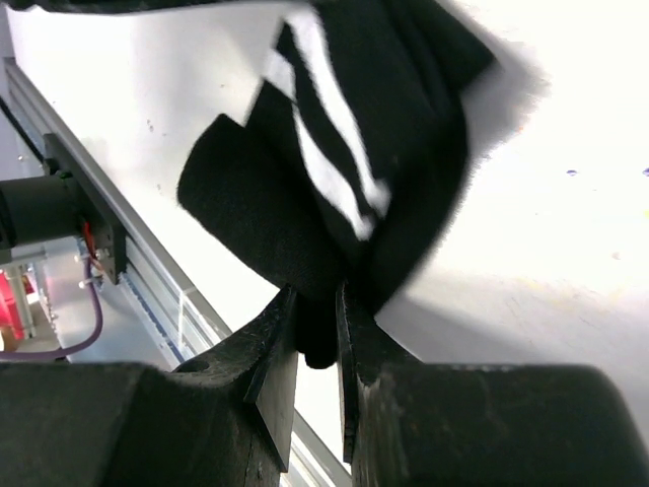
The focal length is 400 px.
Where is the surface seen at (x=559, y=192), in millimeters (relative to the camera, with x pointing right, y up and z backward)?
(56, 12, -97)

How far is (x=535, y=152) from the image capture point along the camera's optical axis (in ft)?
0.324

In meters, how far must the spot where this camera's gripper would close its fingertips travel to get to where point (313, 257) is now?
0.019

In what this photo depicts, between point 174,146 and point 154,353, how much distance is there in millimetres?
216

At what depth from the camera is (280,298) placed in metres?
0.125

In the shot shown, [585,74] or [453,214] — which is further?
[453,214]

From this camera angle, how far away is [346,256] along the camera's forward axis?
0.134 meters

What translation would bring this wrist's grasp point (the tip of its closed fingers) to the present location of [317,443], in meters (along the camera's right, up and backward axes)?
(-0.003, -0.087, -0.057)

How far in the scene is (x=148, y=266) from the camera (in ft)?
1.059

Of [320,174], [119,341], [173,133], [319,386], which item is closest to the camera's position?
[320,174]

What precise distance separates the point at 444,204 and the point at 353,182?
27 mm

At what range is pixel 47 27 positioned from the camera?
1.216 feet

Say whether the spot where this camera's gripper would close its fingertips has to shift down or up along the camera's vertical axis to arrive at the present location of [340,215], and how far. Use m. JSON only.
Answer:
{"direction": "up", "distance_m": 0.027}

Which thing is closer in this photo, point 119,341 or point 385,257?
point 385,257

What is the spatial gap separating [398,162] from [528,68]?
0.038m

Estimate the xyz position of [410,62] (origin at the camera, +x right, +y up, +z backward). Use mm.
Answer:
(20, 45, -100)

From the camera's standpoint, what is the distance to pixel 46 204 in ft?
1.190

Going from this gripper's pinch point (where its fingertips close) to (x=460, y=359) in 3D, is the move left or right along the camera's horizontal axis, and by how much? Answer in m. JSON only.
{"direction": "right", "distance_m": 0.047}

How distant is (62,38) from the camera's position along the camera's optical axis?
0.345m

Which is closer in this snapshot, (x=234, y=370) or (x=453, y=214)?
(x=234, y=370)

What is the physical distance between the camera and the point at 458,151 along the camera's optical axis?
10.6 cm

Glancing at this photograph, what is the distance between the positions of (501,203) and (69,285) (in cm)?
67.8

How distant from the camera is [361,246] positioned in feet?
0.413

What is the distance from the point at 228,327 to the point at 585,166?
8.34 inches

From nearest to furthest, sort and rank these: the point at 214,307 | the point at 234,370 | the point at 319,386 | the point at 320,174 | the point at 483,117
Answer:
the point at 234,370, the point at 483,117, the point at 320,174, the point at 319,386, the point at 214,307

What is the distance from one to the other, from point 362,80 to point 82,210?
0.367 metres

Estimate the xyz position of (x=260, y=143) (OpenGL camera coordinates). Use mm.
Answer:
(-28, 38, -154)
